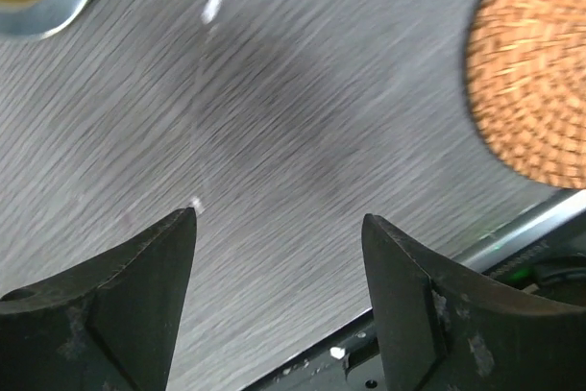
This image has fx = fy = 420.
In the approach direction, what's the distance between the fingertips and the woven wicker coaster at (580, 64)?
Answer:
About 0.046 m.
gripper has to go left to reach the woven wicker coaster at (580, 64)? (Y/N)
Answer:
N.
